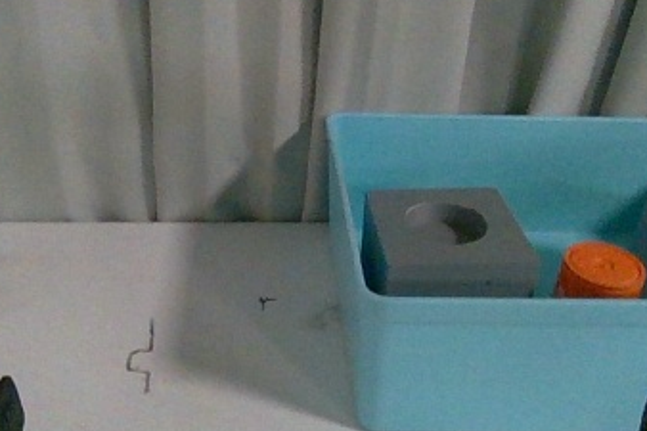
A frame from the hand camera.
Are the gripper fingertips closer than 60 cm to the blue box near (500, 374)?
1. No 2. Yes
2
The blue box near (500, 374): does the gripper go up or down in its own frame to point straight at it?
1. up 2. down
2
